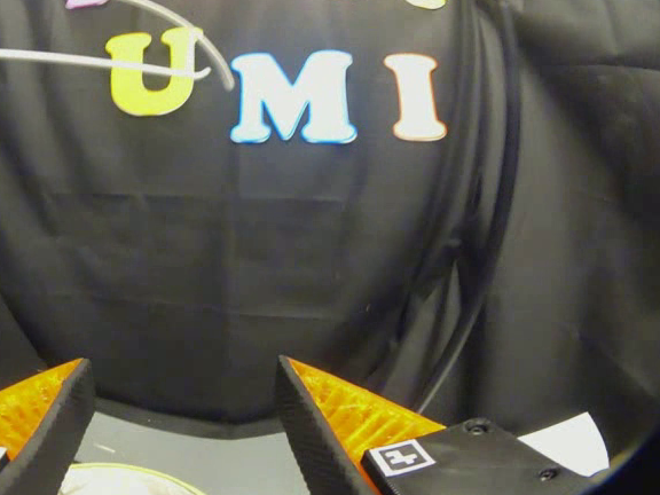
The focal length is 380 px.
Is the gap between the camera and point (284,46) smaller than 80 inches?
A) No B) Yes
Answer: B)
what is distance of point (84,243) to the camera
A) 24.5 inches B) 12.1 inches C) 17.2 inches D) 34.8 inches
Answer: D)
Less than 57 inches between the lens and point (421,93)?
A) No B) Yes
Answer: B)
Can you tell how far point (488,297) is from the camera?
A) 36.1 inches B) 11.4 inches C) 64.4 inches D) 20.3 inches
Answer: A)
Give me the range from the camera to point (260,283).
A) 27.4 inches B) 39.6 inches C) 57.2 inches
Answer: B)
